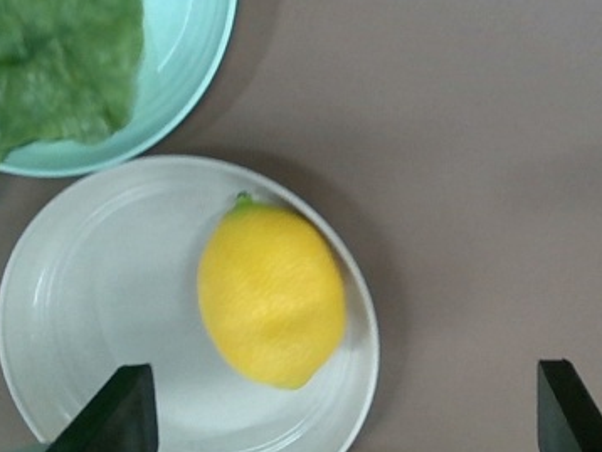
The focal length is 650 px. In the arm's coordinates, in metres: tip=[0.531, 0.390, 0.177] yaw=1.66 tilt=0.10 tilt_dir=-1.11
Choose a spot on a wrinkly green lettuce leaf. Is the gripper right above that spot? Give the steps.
Wrinkly green lettuce leaf: at (37, 24)
Where the gripper would land: (396, 200)
Offset right in the image: about -0.172 m
Offset up in the image: about 0.093 m
Image right, in the arm's axes = (cos(yaw), sin(yaw)) = (cos(1.66), sin(1.66)) = (-0.089, 0.996)
Image up, in the arm's axes = (-sin(yaw), cos(yaw)) = (-0.996, -0.089)
Move = offset right * image right + offset up * image up = -0.172 * (-0.089, 0.996) + 0.093 * (-0.996, -0.089) = (-0.077, -0.180) m
Goal = tip + move = (0.531, 0.390) + (-0.077, -0.180) = (0.454, 0.210) m
Distance to move = sqrt((-0.077)^2 + (-0.180)^2) = 0.196 m
Lined up (within 0.02 m)? 0.196 >= 0.02, so no
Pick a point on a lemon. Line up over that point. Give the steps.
Lemon: at (269, 279)
Where the gripper would land: (396, 200)
Offset right in the image: about -0.051 m
Offset up in the image: about -0.020 m
Image right, in the arm's axes = (cos(yaw), sin(yaw)) = (cos(1.66), sin(1.66)) = (-0.089, 0.996)
Image up, in the arm's axes = (-sin(yaw), cos(yaw)) = (-0.996, -0.089)
Move = offset right * image right + offset up * image up = -0.051 * (-0.089, 0.996) + (-0.020) * (-0.996, -0.089) = (0.024, -0.049) m
Goal = tip + move = (0.531, 0.390) + (0.024, -0.049) = (0.555, 0.341) m
Distance to move = sqrt(0.024^2 + (-0.049)^2) = 0.055 m
Lined up before the move (within 0.02 m)? 0.055 >= 0.02, so no
